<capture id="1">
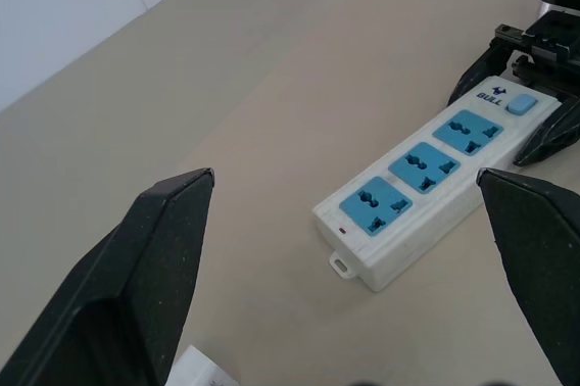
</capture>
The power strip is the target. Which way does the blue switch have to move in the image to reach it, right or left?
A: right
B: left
B
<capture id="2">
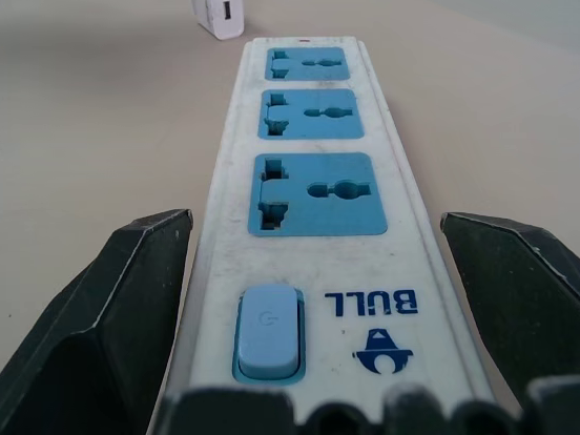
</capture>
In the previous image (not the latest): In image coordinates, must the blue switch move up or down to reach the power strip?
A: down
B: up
A
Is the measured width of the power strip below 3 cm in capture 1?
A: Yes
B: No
B
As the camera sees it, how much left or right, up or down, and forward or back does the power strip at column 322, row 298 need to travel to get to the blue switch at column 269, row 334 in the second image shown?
1.0 cm left, 0.4 cm down, 0.8 cm back
